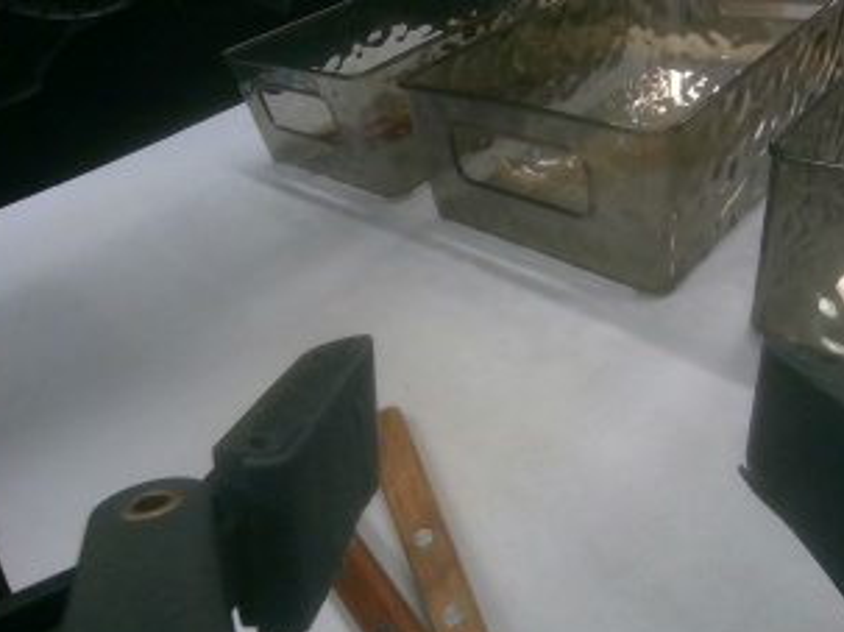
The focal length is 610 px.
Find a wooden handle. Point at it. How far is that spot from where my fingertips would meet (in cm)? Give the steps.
Where the fingertips would meet: pixel (556, 369), depth ≈ 11.2 cm
Wooden handle: pixel (449, 602), depth ≈ 16.6 cm
Ahead = object depth - fingertip depth = 16.6 - 11.2 = 5.4 cm
Right of the fingertips ≈ -2.5 cm
Down from the fingertips ≈ 6.7 cm
Straight-line distance = sqrt(ahead^2 + right^2 + down^2) = sqrt(5.4^2 + (-2.5)^2 + 6.7^2) = 9.0 cm
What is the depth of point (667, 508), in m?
0.191
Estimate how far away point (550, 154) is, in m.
0.271
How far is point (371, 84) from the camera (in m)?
0.321
